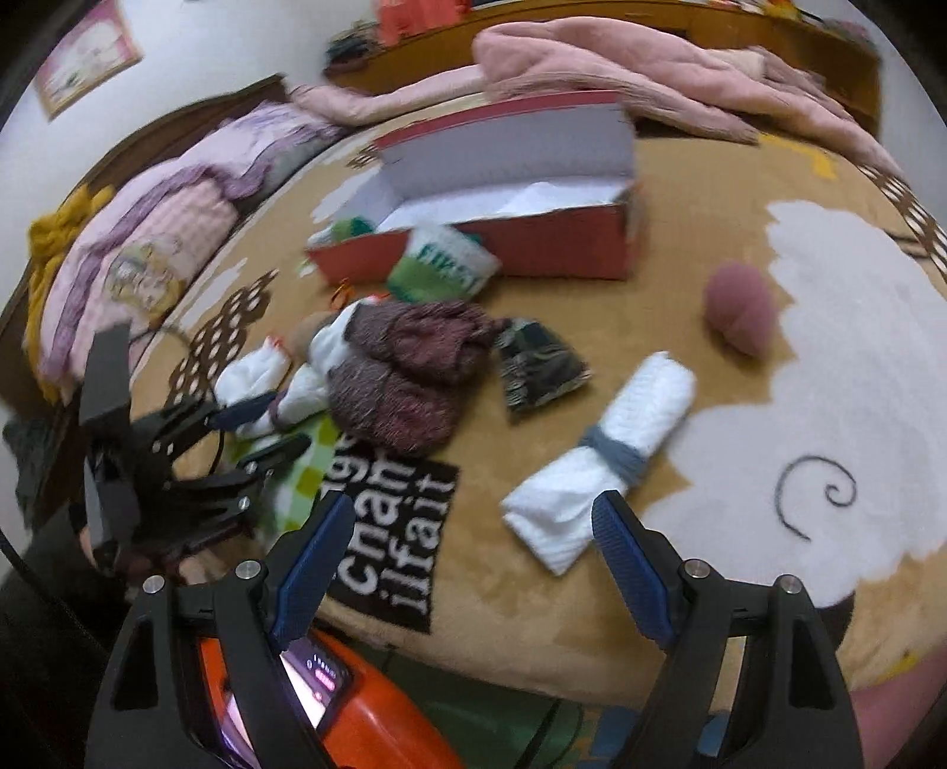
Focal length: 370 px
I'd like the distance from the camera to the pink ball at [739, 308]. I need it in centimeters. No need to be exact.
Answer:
14 centimeters.
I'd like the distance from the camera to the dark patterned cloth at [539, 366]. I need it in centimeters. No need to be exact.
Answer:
17 centimeters.
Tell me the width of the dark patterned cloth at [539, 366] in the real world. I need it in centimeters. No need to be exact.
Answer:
Best guess: 4 centimeters.
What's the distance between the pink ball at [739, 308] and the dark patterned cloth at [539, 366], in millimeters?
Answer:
Estimated: 105 millimeters.
